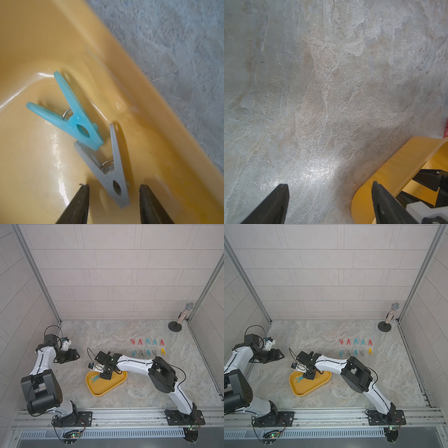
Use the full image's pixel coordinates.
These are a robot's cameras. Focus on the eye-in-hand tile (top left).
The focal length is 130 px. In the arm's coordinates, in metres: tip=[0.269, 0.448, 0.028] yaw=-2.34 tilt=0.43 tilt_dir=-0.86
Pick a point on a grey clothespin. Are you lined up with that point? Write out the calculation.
Grey clothespin: pixel (115, 174)
Where the gripper would land: (115, 189)
Gap right in the picture ~ 0.000 m
Gap up in the picture ~ 0.013 m
Picture right, in the arm's axes = (cos(yaw), sin(yaw)) = (cos(-2.34), sin(-2.34)) = (-0.696, -0.718)
Picture up, in the arm's axes = (-sin(yaw), cos(yaw)) = (0.718, -0.696)
Move = gap right * picture right + gap up * picture up = 0.000 * (-0.696, -0.718) + 0.013 * (0.718, -0.696) = (0.009, -0.009) m
Target = tip + move = (0.269, 0.448) + (0.009, -0.009) = (0.278, 0.439) m
Length of the move = sqrt(0.009**2 + (-0.009)**2) = 0.013 m
Lined up (within 0.02 m)? 0.013 < 0.02, so yes
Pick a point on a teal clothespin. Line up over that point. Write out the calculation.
Teal clothespin: pixel (76, 120)
Where the gripper would land: (115, 189)
Gap right in the picture ~ -0.028 m
Gap up in the picture ~ 0.049 m
Picture right, in the arm's axes = (cos(yaw), sin(yaw)) = (cos(-2.34), sin(-2.34)) = (-0.696, -0.718)
Picture up, in the arm's axes = (-sin(yaw), cos(yaw)) = (0.718, -0.696)
Move = gap right * picture right + gap up * picture up = -0.028 * (-0.696, -0.718) + 0.049 * (0.718, -0.696) = (0.055, -0.014) m
Target = tip + move = (0.269, 0.448) + (0.055, -0.014) = (0.324, 0.434) m
Length of the move = sqrt(0.055**2 + (-0.014)**2) = 0.057 m
Lined up before moving (within 0.02 m)? 0.057 >= 0.02, so no
